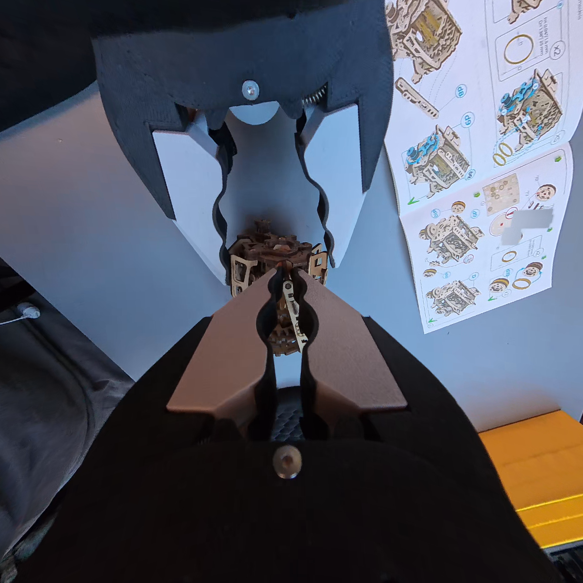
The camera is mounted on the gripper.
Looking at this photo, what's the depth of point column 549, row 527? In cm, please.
Roughly 42.1 centimetres from the viewpoint.
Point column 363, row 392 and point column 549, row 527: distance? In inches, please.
approx 26.3 inches
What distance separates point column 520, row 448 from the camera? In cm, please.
37.1 centimetres.
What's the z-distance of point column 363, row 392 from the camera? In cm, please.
Point column 363, row 392 sits about 6.8 centimetres away.
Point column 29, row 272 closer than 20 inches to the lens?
yes
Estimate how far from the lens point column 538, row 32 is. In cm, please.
Close to 16.3 centimetres.
